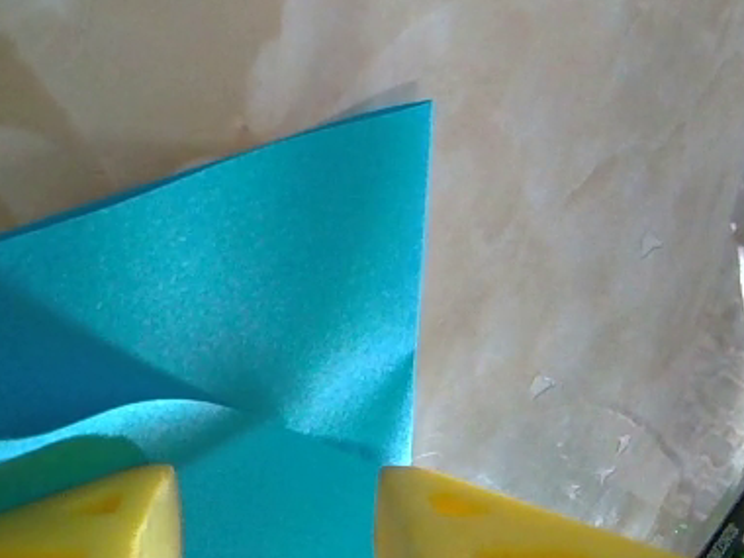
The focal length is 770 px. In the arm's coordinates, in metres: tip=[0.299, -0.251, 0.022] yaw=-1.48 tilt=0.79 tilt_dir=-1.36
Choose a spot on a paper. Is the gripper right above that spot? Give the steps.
Paper: at (212, 322)
Where the gripper would land: (237, 478)
Gap right in the picture ~ -0.003 m
Gap up in the picture ~ 0.023 m
Picture right, in the arm's axes = (cos(yaw), sin(yaw)) = (cos(-1.48), sin(-1.48)) = (0.091, -0.996)
Picture up, in the arm's axes = (-sin(yaw), cos(yaw)) = (0.996, 0.091)
Move = gap right * picture right + gap up * picture up = -0.003 * (0.091, -0.996) + 0.023 * (0.996, 0.091) = (0.023, 0.005) m
Goal = tip + move = (0.299, -0.251) + (0.023, 0.005) = (0.322, -0.246) m
Distance to move = sqrt(0.023**2 + 0.005**2) = 0.024 m
Lined up (within 0.02 m)? 0.024 >= 0.02, so no
